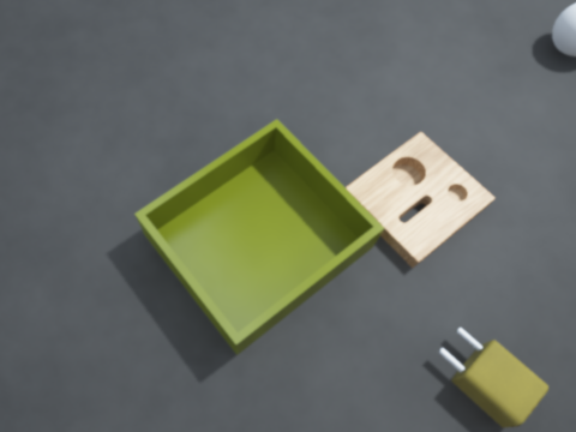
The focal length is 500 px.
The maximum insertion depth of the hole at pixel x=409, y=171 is 1 cm.
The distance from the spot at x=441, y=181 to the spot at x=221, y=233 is 17 cm.
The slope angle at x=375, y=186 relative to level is 0°.
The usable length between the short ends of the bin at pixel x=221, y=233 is 11 cm.
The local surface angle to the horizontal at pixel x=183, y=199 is 90°.
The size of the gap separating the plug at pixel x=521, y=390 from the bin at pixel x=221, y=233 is 8 cm.
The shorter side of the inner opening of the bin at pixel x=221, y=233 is 10 cm.
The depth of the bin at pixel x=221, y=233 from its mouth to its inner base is 3 cm.
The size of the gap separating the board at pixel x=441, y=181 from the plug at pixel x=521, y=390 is 5 cm.
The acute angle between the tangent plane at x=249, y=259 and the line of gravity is 90°.
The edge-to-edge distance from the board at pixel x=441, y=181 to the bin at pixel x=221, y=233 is 1 cm.
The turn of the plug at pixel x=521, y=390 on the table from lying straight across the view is 44°.
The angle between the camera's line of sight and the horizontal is 64°.
